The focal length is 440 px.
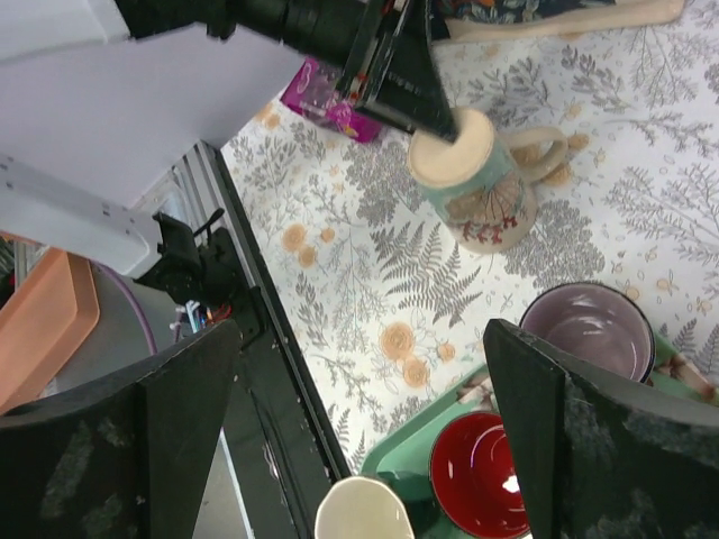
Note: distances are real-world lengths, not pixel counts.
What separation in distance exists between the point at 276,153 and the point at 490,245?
1.251 ft

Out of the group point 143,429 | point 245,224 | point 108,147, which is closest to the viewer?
point 143,429

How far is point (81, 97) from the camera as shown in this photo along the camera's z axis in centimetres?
64.5

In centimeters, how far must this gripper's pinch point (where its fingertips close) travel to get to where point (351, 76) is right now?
24.9

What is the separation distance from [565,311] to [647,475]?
0.304 meters

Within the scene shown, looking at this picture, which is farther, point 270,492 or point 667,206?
point 270,492

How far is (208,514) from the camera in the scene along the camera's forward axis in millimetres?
536

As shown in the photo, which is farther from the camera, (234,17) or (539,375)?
(234,17)

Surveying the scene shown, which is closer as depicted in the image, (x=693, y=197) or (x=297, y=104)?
(x=693, y=197)

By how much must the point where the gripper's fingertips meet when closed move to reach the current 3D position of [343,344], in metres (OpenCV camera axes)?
(-0.022, 0.062, 0.362)

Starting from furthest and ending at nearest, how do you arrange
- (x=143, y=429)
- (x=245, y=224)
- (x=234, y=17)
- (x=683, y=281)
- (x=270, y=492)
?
(x=245, y=224) > (x=270, y=492) > (x=683, y=281) > (x=234, y=17) > (x=143, y=429)

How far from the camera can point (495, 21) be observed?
19.86 inches

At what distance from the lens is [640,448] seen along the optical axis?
0.215 ft

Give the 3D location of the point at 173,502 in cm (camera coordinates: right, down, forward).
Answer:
(-4.4, 5.3, 10.0)

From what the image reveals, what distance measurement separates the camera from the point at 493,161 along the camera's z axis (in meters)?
0.343

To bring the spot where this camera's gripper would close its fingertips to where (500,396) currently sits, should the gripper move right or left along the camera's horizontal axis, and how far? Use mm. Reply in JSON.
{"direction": "right", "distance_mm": 44}

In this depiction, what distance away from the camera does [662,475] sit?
61mm

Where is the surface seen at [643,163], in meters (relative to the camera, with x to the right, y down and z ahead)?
(0.261, -0.104, 0.407)

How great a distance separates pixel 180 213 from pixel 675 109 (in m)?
0.694

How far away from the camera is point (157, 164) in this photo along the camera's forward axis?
78.7 centimetres

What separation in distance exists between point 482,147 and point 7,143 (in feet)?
2.314

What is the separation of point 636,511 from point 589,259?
380 mm

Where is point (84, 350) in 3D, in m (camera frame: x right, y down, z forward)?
(-0.493, 0.136, 0.770)

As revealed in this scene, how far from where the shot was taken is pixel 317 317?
54.2 centimetres

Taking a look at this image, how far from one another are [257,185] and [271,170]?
3.2cm

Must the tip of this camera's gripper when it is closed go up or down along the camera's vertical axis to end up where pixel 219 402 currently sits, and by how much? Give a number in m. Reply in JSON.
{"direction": "down", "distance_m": 0.019}

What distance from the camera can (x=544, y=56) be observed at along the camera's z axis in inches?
19.30
